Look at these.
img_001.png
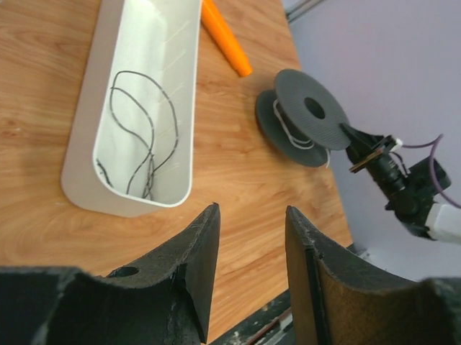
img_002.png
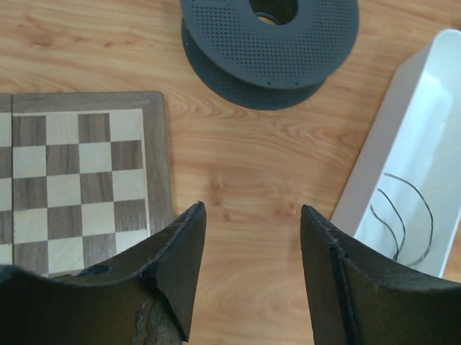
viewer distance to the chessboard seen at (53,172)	12.4 in
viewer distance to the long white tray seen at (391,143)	12.1 in
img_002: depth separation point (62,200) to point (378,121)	2.5 in
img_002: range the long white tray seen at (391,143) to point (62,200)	13.1 in
